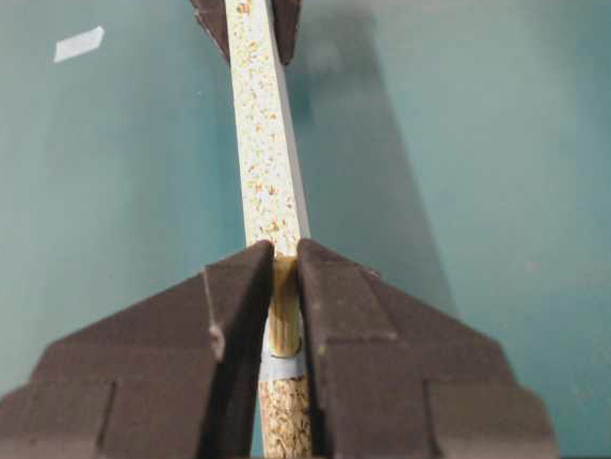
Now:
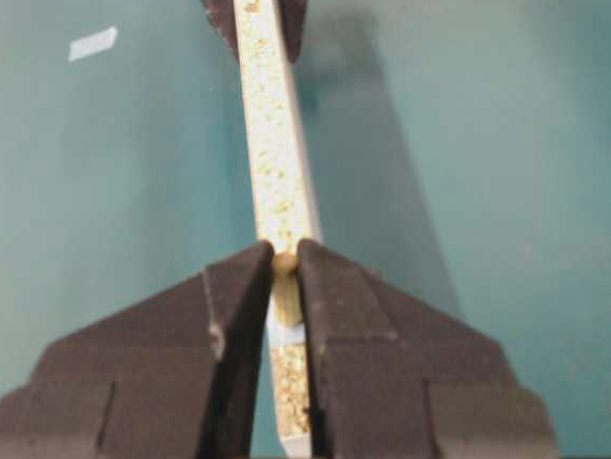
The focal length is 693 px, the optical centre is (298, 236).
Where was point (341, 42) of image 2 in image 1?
[337, 42]
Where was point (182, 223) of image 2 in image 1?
[169, 232]
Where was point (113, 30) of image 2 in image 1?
[100, 30]
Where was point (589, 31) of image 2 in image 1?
[596, 29]
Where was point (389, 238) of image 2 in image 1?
[388, 248]
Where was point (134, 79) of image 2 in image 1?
[121, 81]
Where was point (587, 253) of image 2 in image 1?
[598, 264]
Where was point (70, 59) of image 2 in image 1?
[55, 60]
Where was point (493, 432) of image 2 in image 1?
on the gripper
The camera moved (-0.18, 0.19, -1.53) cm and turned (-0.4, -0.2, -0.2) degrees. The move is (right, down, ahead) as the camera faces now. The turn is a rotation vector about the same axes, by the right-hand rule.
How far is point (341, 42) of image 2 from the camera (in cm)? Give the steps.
Same point in image 1: (337, 42)
Lens distortion: small
With the camera's turn undone = (337, 42) rotated by (0.4, 0.2, 0.2) degrees = (340, 37)
Shift in y = 37 - 42 = -5 px, too small to triangulate
Depth ≈ 35.2 cm
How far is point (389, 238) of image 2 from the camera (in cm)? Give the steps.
Same point in image 1: (388, 248)
Lens distortion: small
With the camera's turn undone = (388, 248) rotated by (0.4, 0.2, 0.2) degrees = (390, 243)
Shift in y = 243 - 238 = 5 px, too small to triangulate
Depth ≈ 26.8 cm
